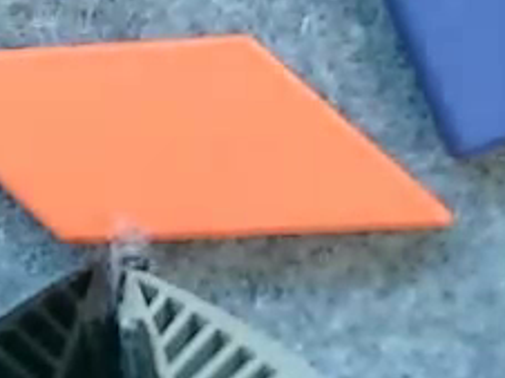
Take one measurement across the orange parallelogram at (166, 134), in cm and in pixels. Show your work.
Actual size ≈ 2.5 cm
Opposite edges: (163, 39), (171, 241)
Size in the image = √((171 - 163)² + (241 - 39)²) = 202 px
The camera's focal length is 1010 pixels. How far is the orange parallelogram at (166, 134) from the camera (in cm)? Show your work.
Depth = focal length · actual size / size in the image = 1010 · 2.5 / 202 = 12.5 cm
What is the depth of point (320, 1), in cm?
13.4
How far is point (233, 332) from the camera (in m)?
0.10
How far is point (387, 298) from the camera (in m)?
0.13
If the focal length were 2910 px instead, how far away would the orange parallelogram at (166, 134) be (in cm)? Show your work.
Depth = focal length · actual size / size in the image = 2910 · 2.5 / 202 = 36.0 cm
